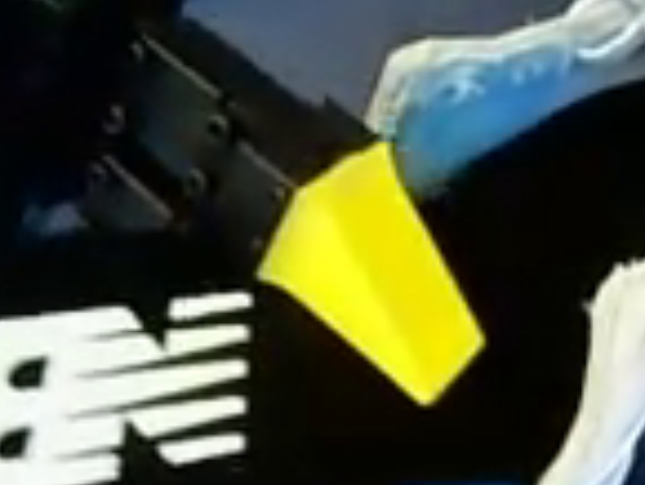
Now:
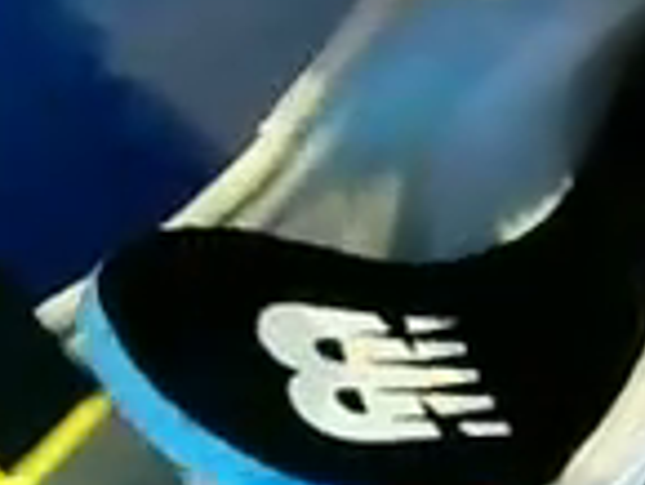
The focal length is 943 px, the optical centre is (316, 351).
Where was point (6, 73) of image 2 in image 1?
hidden
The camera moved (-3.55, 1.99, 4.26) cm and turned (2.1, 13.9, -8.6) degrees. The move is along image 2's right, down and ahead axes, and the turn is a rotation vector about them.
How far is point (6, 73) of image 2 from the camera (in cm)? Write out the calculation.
Match in image 1: hidden, so can't triangulate
Depth by eye ~ 29.2 cm
